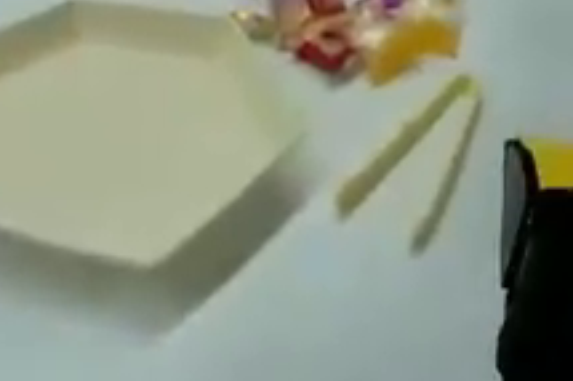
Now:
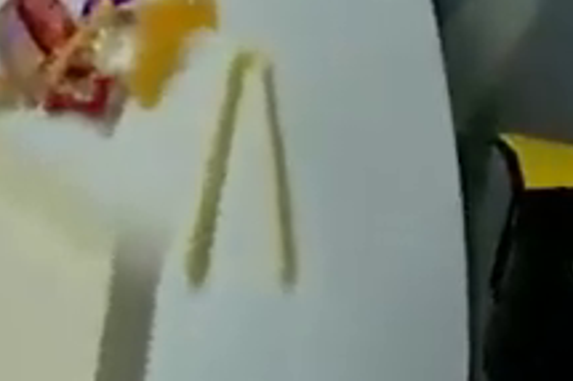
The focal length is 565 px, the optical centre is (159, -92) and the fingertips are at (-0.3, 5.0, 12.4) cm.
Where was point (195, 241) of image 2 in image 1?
[350, 188]
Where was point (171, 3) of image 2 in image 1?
[427, 25]
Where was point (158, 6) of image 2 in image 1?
[416, 23]
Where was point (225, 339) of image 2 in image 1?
[339, 262]
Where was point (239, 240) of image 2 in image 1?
[390, 203]
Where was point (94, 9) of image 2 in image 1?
[366, 2]
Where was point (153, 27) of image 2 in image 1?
[405, 34]
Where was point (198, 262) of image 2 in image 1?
[348, 202]
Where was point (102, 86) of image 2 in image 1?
[345, 52]
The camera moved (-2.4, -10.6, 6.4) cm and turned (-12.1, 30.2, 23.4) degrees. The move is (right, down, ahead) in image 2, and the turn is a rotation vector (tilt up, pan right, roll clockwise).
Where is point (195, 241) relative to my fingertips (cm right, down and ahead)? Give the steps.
In image 1: (350, 188)
Lens distortion: too large to triangulate
Depth by eye ≈ 25.2 cm
Right of the camera ≈ 1.9 cm
Down from the camera ≈ 17.0 cm
Offset = (right, down, depth) - fingertips = (1.9, 17.0, 25.2) - (-0.3, 5.0, 12.4) = (2.2, 12.0, 12.8) cm
Would closing now pinch that exact spot? no
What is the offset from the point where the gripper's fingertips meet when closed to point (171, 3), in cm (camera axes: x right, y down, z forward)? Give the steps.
In image 1: (427, 25)
Lens distortion: significant, but it mostly cancels in the depth
With the camera's turn undone = (427, 25) rotated by (12.1, -30.2, -23.4) degrees = (115, -147)
Disparity in y = -147 - 3 = -150 px
Pixels from centre = -147 - (-92) = -55 px
Depth = (focal length * move down - pixels from centre * move ahead) / disparity = (565 * (-10.6) - (-55) * 6.4) / (-150) = (-5989 - (-352)) / (-150) = -5637 / (-150) = 37.6 cm
Right of the camera = (x - centre x) * depth / focal length = (171 - 159) * 37.6 / 565 = 0.8 cm
Down from the camera = (y - centre y) * depth / focal length = (3 - (-92)) * 37.6 / 565 = 6.3 cm
Offset = (right, down, depth) - fingertips = (0.8, 6.3, 37.6) - (-0.3, 5.0, 12.4) = (1.1, 1.3, 25.2) cm
Would closing now pinch that exact spot? no
